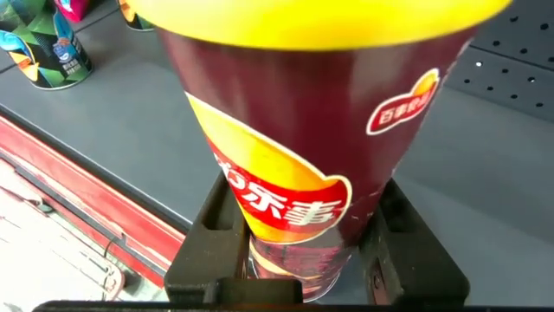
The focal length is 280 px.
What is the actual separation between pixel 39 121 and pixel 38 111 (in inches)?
0.68

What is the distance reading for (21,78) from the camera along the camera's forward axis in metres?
0.318

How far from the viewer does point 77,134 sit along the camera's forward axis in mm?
269

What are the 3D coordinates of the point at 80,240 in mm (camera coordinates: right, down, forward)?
(-713, 299, 1022)

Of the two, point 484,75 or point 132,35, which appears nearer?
point 484,75

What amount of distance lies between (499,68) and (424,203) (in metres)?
0.178

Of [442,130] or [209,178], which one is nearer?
[209,178]

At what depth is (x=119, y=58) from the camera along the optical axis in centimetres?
34.4

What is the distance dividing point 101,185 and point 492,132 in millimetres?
384

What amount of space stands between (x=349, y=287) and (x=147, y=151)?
0.204 m

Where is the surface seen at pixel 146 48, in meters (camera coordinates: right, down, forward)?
(-0.165, -0.139, 0.357)

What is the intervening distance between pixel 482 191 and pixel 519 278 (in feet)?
0.241

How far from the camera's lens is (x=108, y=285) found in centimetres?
95.7

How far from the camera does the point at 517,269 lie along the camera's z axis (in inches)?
8.32

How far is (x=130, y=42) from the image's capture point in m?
0.366

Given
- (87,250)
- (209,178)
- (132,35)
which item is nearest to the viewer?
(209,178)

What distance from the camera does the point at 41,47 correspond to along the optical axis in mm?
274

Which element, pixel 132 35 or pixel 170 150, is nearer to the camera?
pixel 170 150

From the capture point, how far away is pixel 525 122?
12.08 inches

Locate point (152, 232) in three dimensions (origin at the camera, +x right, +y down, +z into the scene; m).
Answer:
(-0.099, 0.060, 0.227)

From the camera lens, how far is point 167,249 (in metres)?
0.226

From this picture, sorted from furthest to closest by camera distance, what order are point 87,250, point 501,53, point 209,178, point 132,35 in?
point 87,250 → point 132,35 → point 501,53 → point 209,178

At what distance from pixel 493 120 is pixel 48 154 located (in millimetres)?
455
